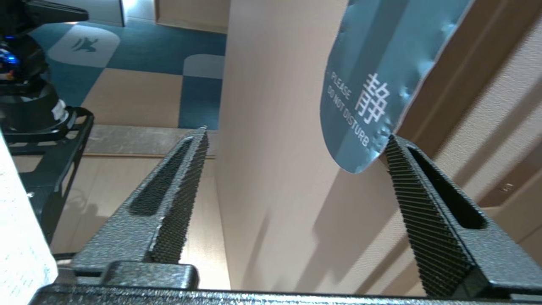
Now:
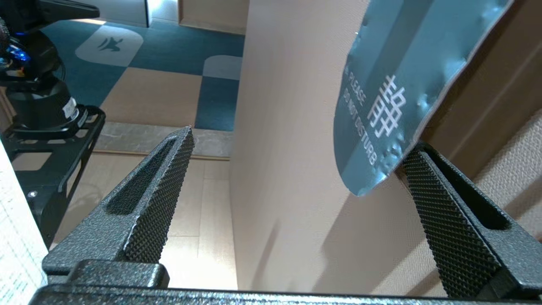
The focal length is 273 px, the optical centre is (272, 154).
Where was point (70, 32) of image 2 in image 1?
[43, 33]
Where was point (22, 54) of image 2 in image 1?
[11, 57]
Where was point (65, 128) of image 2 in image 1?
[55, 130]
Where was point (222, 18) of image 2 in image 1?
[200, 16]
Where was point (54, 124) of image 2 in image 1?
[44, 126]
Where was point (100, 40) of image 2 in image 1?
[74, 40]
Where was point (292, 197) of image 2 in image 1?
[282, 186]
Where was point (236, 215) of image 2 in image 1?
[225, 211]
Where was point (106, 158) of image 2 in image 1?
[88, 161]
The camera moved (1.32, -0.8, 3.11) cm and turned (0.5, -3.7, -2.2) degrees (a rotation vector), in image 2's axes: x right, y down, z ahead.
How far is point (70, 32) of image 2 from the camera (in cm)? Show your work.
Match in image 1: (43, 33)
Lens distortion: small
Corrected for the turn = (43, 33) rotated by (-0.5, 3.7, 2.2) degrees = (77, 34)
Shift in x = 77 - 70 = 7 px, too small to triangulate
Depth: about 228.6 cm
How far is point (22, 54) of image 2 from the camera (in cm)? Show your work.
Match in image 1: (11, 57)
Lens distortion: small
Corrected for the turn = (11, 57) rotated by (-0.5, 3.7, 2.2) degrees = (47, 56)
Shift in x = 47 - 22 = 25 px
Pixels from centre = 47 - 272 = -225 px
Depth = (focal length * move right - pixels from centre * move ahead) / shift = (273 * 1.32 - (-225) * 3.11) / 25 = (360.36 - (-699.75)) / 25 = 1060.11 / 25 = 42.4 cm
